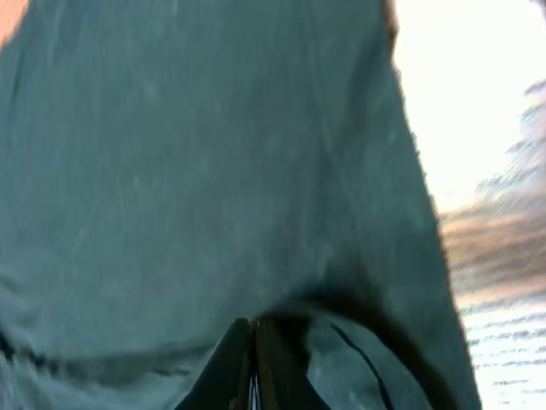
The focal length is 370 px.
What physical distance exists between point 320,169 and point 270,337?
60 millimetres

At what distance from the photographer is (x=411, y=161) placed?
105 mm

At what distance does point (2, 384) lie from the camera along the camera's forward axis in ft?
1.235

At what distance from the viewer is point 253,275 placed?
148 mm

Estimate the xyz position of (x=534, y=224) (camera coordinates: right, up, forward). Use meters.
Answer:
(0.063, -0.005, 0.093)

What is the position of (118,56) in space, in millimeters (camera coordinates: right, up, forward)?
(-71, 68, 164)

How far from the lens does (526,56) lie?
0.282 feet

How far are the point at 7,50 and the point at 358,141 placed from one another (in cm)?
23.6

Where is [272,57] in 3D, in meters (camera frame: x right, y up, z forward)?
(0.000, 0.049, 0.121)

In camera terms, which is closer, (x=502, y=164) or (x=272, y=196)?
(x=502, y=164)

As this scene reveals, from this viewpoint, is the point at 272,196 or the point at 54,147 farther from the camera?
the point at 54,147

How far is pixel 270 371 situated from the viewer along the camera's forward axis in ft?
0.214

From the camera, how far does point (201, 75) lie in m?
0.140

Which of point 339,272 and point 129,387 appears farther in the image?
point 129,387

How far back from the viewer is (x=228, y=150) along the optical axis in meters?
0.141

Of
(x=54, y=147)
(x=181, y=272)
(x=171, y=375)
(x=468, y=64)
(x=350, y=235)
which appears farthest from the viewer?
(x=54, y=147)

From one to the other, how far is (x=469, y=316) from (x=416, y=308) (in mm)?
14

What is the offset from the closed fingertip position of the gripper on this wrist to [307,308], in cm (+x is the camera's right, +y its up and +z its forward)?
(1.8, -0.3, 4.0)

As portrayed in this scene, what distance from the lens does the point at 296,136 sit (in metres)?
0.123

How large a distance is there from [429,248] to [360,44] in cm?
6.1

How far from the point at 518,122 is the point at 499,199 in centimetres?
1.9

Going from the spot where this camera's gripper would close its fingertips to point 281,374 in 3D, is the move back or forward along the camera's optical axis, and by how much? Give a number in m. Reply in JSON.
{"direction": "back", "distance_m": 0.031}

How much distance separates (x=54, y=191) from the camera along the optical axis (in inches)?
9.01

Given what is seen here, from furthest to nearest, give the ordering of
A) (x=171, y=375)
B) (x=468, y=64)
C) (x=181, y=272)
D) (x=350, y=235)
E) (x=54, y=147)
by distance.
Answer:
(x=54, y=147) > (x=171, y=375) > (x=181, y=272) > (x=350, y=235) > (x=468, y=64)

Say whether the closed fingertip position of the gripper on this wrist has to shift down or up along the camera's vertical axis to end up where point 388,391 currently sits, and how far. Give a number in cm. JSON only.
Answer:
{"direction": "down", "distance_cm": 2.7}

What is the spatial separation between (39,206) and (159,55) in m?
0.162

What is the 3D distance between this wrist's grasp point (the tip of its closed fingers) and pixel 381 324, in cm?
4.8
